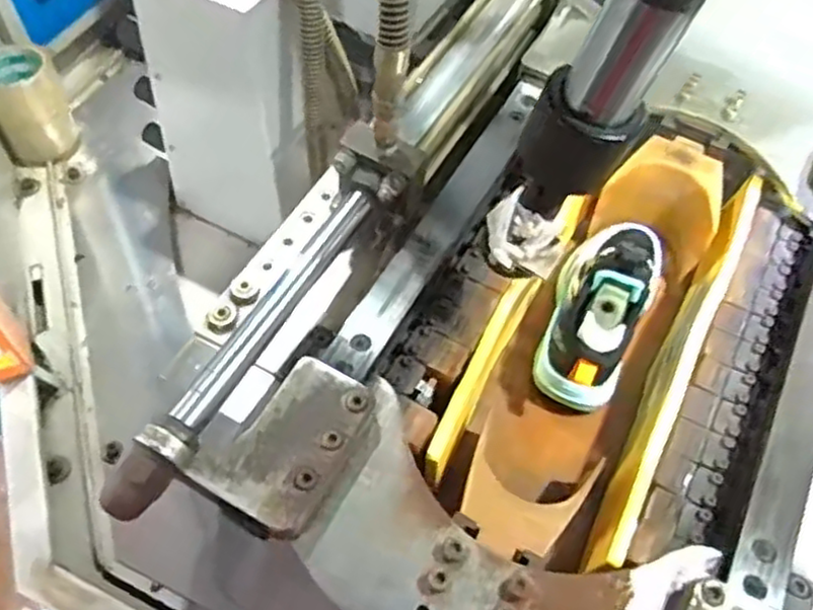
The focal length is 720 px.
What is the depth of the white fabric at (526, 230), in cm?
47.2
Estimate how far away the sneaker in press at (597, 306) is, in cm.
62.8
